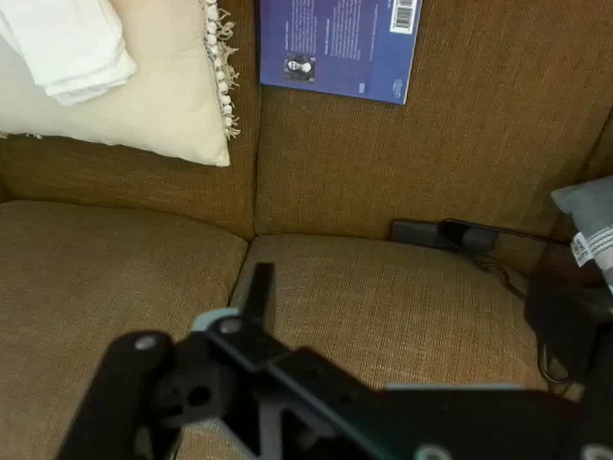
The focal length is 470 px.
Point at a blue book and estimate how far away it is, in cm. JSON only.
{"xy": [340, 51], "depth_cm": 68.8}
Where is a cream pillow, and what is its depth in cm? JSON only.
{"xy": [174, 96], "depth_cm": 65.9}
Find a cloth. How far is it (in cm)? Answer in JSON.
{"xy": [72, 53], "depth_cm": 56.7}
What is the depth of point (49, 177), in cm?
92.6
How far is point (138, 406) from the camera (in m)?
0.088
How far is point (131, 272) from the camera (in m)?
0.772
